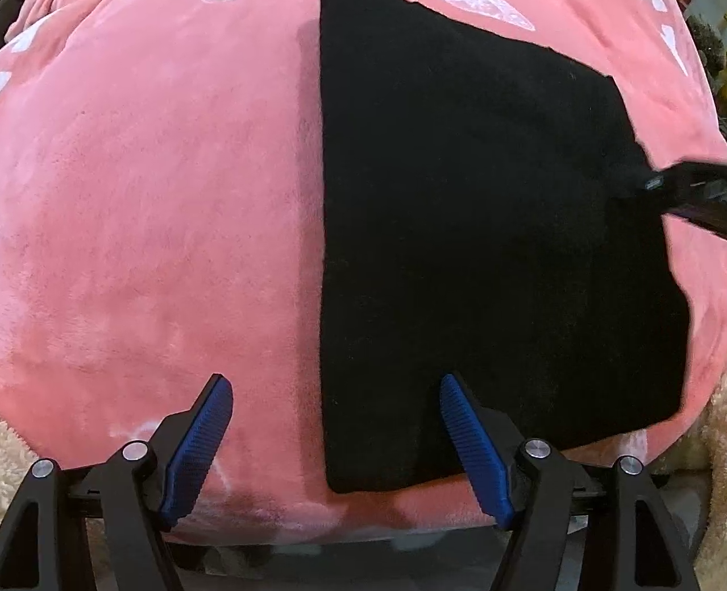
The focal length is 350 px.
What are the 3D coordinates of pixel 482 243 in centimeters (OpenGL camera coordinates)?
(5.2, 2.2, -14.4)

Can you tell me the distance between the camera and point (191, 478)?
0.232 ft

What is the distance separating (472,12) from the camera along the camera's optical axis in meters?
0.221

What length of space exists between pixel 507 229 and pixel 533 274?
2.4 centimetres

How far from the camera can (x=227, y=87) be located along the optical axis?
0.529 feet

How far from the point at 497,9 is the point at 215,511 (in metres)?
0.431

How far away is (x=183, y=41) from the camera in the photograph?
0.170 metres

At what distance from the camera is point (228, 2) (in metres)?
0.186

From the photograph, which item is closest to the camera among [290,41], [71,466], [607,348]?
[71,466]

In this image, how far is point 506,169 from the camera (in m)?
0.154

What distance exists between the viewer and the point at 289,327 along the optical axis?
0.140 metres

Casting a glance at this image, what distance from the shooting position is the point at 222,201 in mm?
146

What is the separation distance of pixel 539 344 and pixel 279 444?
0.118 metres

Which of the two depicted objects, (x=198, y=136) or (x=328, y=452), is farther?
(x=198, y=136)

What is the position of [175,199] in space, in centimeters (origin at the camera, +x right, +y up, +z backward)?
(-8.7, 4.5, -14.3)

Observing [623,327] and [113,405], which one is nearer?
[113,405]

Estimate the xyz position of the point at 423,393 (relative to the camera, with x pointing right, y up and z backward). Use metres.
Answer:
(0.023, -0.037, -0.128)

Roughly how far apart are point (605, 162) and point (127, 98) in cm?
30.1

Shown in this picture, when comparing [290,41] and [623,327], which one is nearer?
[623,327]

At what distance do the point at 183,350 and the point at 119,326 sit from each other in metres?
0.034

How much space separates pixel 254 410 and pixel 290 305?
0.046 meters

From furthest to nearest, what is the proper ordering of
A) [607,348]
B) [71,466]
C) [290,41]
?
[290,41] → [607,348] → [71,466]

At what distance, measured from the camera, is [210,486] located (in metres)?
0.122
